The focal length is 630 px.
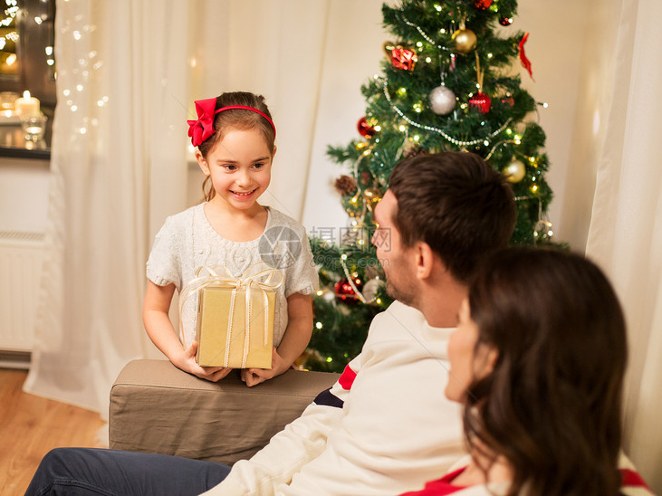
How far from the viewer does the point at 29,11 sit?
8.55ft

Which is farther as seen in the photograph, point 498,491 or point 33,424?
point 33,424

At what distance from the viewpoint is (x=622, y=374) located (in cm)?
77

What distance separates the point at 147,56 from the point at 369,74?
2.84ft

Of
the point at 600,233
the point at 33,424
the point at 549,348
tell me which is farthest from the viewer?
the point at 33,424

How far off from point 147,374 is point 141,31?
4.42 ft

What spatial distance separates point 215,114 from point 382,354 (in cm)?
70

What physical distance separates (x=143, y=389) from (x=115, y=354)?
3.93 feet

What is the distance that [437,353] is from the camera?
1134mm

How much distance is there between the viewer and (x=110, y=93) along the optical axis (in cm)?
231

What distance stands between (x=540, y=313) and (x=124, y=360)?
7.09 ft

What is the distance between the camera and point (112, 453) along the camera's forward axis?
1364 millimetres

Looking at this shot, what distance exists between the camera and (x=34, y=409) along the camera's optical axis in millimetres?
2468

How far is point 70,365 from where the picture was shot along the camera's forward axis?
8.49 feet

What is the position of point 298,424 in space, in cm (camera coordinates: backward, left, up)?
(-138, 7, -39)

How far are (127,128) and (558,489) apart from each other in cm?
201

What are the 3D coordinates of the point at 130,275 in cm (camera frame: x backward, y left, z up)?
(-245, 78, -11)

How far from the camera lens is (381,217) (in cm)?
123

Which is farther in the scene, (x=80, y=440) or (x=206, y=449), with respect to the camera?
(x=80, y=440)

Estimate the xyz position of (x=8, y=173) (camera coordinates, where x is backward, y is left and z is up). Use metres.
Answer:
(-2.50, 1.28, 0.30)

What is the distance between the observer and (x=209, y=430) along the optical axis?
1.48m

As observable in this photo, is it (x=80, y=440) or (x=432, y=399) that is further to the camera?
(x=80, y=440)

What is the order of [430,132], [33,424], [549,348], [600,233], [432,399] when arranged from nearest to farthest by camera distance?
[549,348]
[432,399]
[600,233]
[430,132]
[33,424]
